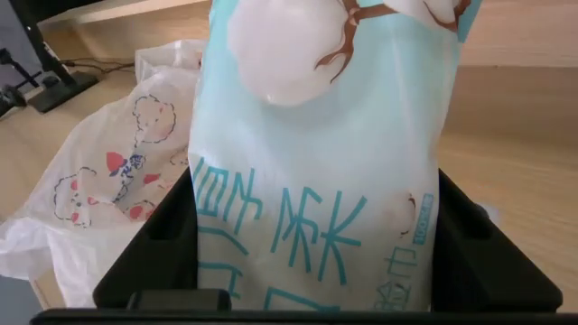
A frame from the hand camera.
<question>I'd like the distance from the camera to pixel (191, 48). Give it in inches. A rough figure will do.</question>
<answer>Depth: 15 in.</answer>
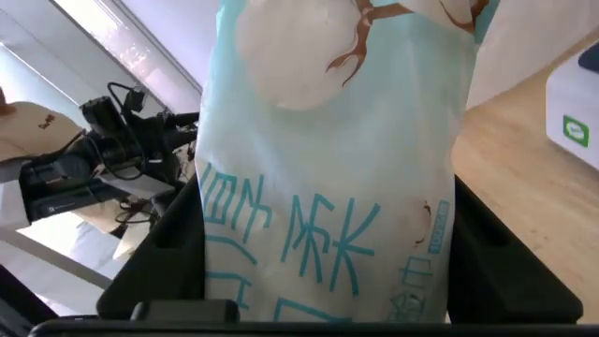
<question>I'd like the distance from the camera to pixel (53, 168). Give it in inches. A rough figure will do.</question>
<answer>Depth: 19 in.</answer>
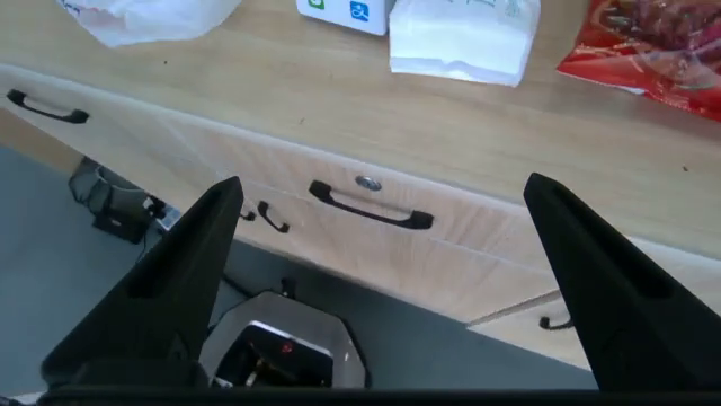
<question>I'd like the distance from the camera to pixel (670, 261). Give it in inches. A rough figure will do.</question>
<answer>Depth: 9 in.</answer>
